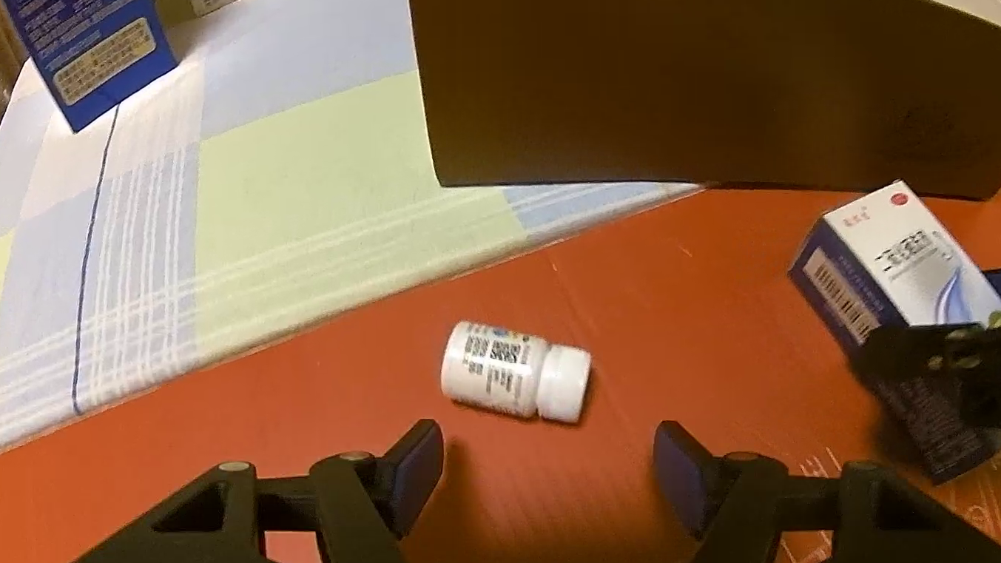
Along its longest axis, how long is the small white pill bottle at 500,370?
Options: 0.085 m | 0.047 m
0.047 m

